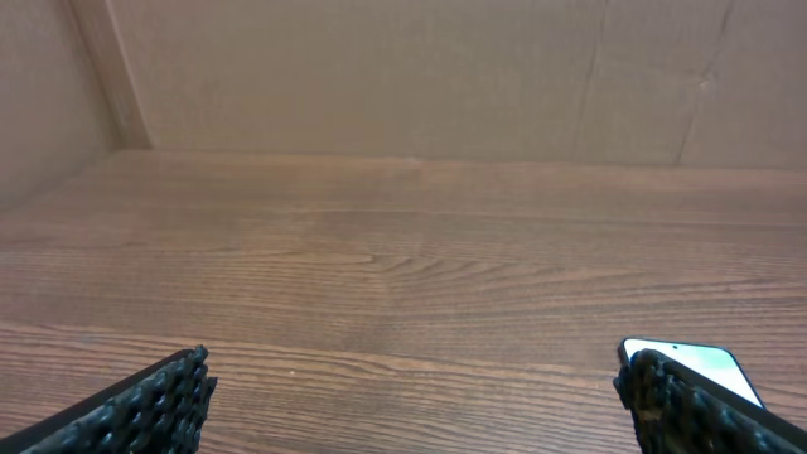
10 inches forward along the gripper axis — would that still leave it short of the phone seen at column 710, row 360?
No.
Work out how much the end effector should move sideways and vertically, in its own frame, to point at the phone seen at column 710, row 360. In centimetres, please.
Shift 21.6 centimetres to the right and 13.7 centimetres down.
